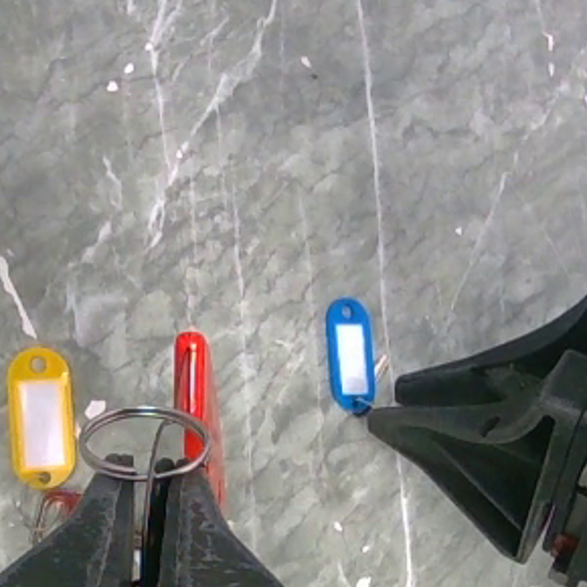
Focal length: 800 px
<question>If a torch held at the camera lights two identical objects, which ends up lit more strongly, the yellow tag seen at [41, 417] or the red tag seen at [193, 387]? Return JSON.</question>
<answer>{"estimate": "the red tag"}</answer>
<question>To put the red tag seen at [193, 387] dead centre, is aiming the camera a bit more to the left the correct fix? Return JSON.</question>
<answer>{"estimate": "yes"}</answer>
<question>Drawing a vertical line through the yellow tag seen at [41, 417], how many of the red tag seen at [193, 387] and the yellow tag seen at [41, 417] lie strictly to its right in the picture: none or one? Return JSON.</question>
<answer>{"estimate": "one"}</answer>
<question>Which side of the image centre has room free of the yellow tag seen at [41, 417], right or left? Return JSON.</question>
<answer>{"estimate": "right"}</answer>
<question>If a second camera were placed far out along the first camera's view direction, facing back at it, which object would it see as closer, the yellow tag seen at [41, 417] or the red tag seen at [193, 387]? Return JSON.</question>
<answer>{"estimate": "the yellow tag"}</answer>
